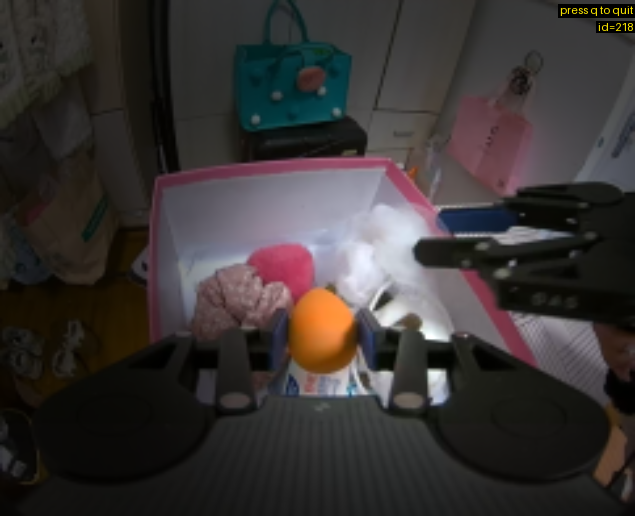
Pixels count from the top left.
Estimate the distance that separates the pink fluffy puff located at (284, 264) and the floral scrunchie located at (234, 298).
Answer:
approx. 2.2 in
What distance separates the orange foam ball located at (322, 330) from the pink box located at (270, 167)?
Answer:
approx. 5.7 in
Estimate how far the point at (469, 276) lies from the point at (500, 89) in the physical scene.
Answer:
approx. 37.6 in
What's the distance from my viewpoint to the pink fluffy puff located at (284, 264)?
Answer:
approx. 9.9 in
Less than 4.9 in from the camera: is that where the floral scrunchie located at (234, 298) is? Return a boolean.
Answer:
false
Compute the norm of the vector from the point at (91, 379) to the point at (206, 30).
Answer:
approx. 33.5 in
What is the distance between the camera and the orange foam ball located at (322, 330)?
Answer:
approx. 5.3 in
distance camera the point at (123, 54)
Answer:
approx. 24.3 in
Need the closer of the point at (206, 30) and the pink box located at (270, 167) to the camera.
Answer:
the pink box located at (270, 167)
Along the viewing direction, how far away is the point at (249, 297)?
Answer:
approx. 8.3 in
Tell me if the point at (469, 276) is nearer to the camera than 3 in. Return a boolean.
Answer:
false
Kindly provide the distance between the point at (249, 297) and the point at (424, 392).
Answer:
approx. 6.6 in
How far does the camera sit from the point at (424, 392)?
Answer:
approx. 2.4 in
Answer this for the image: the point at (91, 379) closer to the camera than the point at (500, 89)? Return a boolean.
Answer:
true
